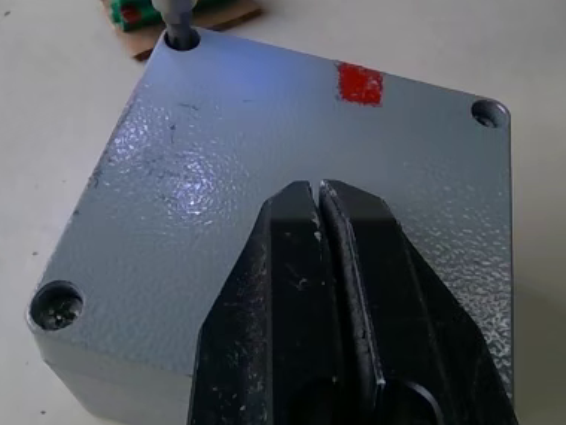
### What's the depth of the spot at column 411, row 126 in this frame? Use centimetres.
12.2

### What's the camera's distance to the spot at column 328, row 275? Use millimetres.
74

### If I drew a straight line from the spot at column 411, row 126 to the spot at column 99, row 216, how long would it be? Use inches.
2.6

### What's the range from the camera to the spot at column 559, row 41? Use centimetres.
22.2

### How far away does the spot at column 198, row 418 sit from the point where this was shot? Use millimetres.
60

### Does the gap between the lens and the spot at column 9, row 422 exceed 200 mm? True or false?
false

